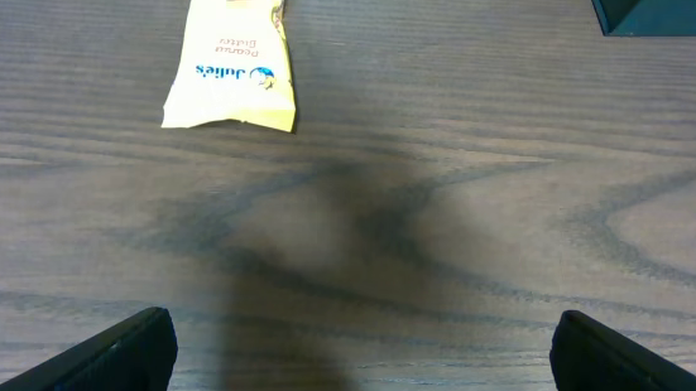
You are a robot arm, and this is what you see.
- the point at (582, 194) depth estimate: 21.7 cm.
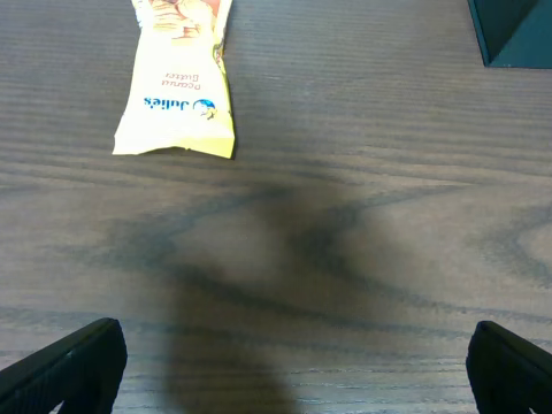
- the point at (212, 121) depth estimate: 21.2 cm.
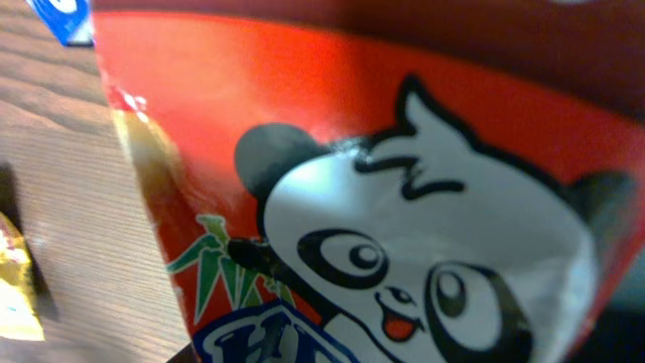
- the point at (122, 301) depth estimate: 23.7 cm.
